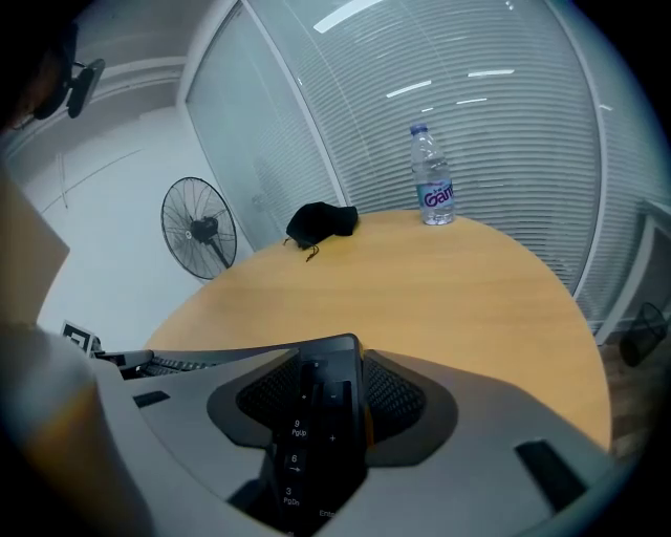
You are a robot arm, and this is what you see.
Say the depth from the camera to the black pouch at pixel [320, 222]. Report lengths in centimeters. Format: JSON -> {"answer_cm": 43.2}
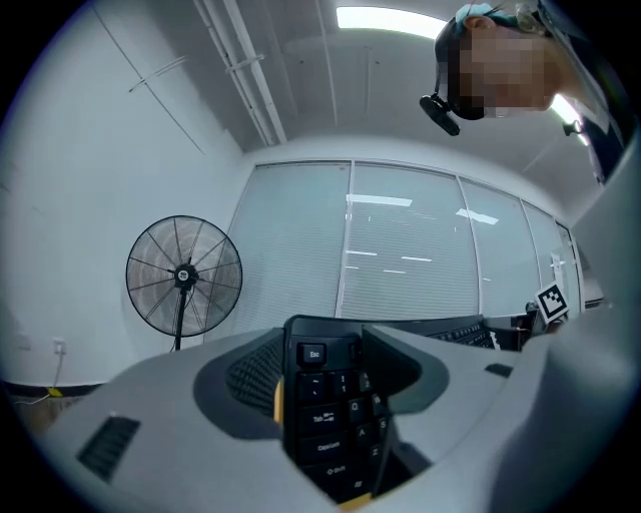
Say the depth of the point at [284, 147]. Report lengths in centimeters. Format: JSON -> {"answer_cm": 130.5}
